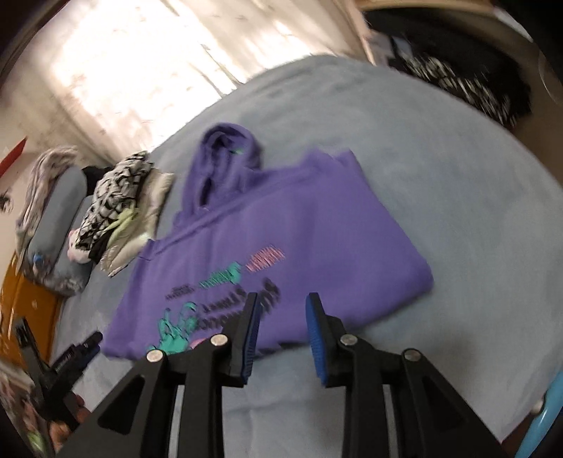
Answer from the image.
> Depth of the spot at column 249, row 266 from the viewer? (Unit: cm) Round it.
I'd estimate 27cm.
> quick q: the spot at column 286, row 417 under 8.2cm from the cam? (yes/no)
No
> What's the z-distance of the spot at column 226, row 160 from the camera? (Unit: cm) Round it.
Around 45cm.
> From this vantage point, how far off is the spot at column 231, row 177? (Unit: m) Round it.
0.42m.
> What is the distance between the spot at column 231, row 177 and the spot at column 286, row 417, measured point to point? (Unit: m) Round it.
Looks like 0.42m.
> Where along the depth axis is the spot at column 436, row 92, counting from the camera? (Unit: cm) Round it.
Close to 31cm.
